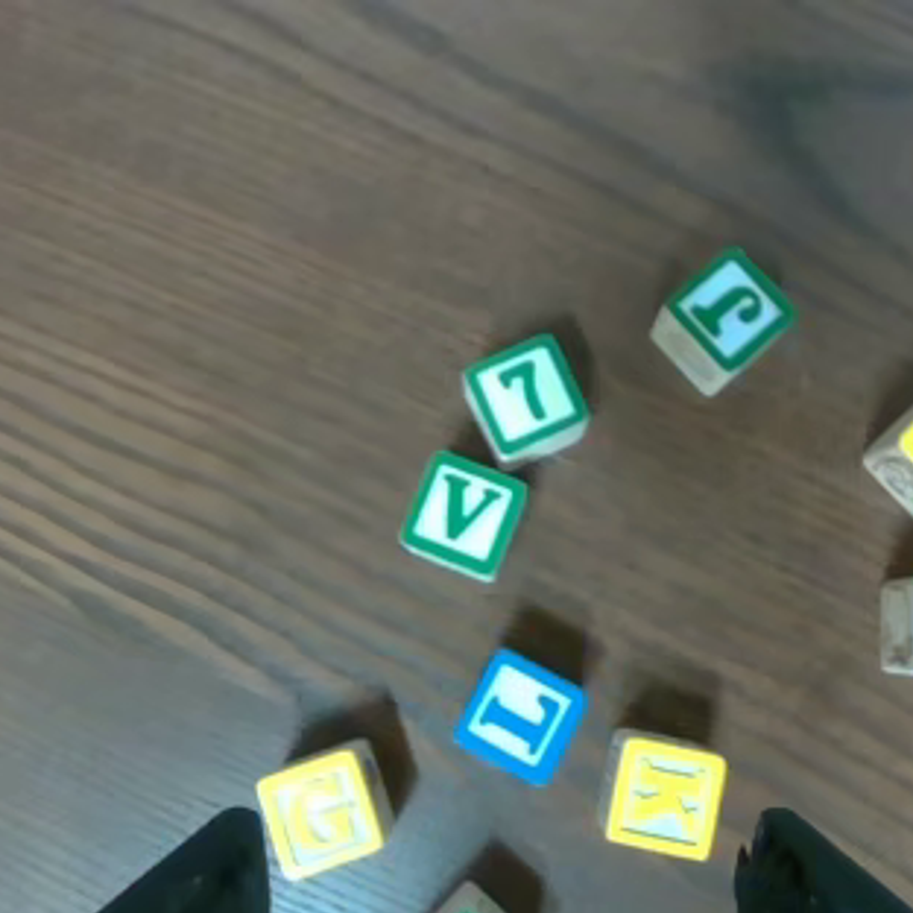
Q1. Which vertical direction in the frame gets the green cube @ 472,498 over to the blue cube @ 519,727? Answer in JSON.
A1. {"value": "down"}

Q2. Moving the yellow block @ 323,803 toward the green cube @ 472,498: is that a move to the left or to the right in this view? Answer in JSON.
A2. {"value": "right"}

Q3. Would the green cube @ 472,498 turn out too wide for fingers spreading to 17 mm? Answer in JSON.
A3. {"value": true}

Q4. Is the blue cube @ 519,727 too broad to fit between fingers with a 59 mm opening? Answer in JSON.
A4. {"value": false}

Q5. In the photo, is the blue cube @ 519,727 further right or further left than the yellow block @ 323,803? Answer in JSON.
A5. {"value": "right"}

